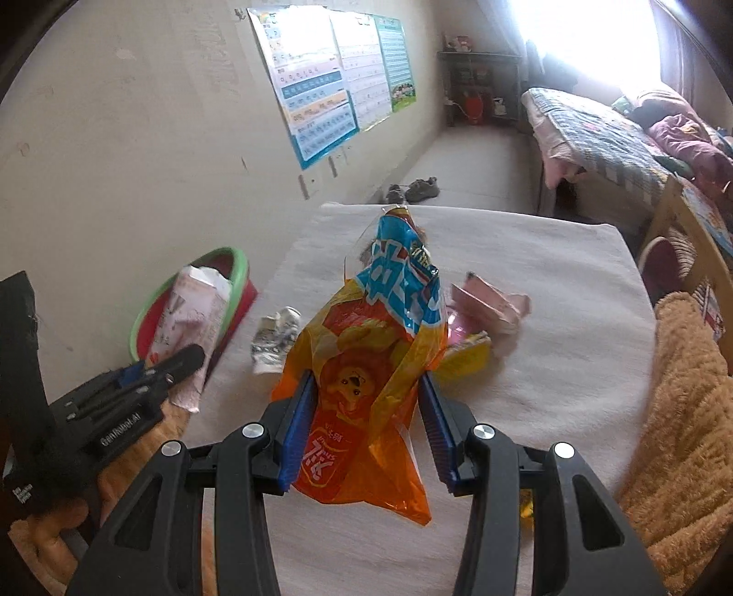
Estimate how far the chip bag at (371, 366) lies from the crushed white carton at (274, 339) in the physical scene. Roughly 18.9 centimetres.
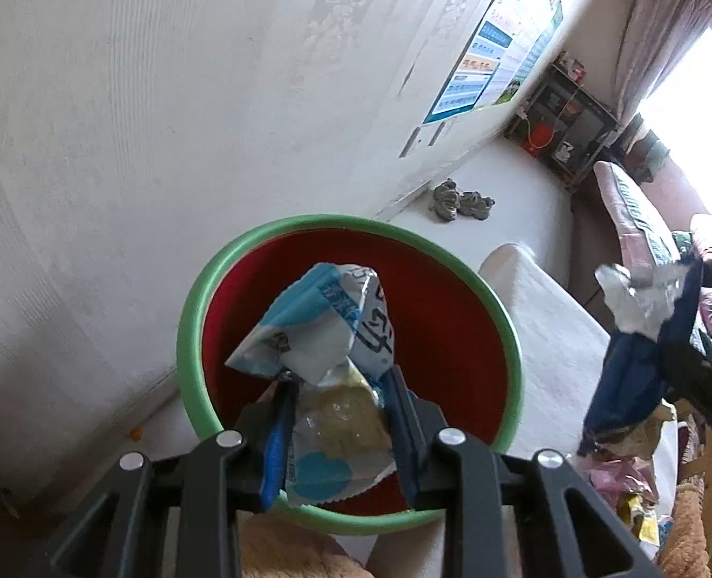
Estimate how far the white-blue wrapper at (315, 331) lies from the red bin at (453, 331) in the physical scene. Roughly 22.2 centimetres.
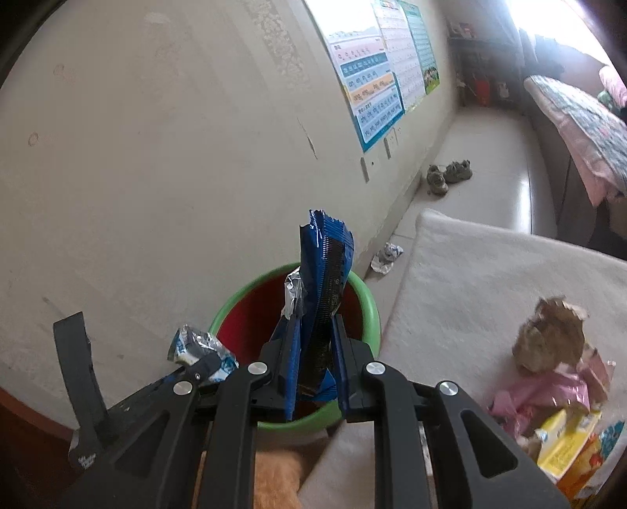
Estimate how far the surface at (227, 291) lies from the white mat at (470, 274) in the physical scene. Roughly 42.7 centimetres.
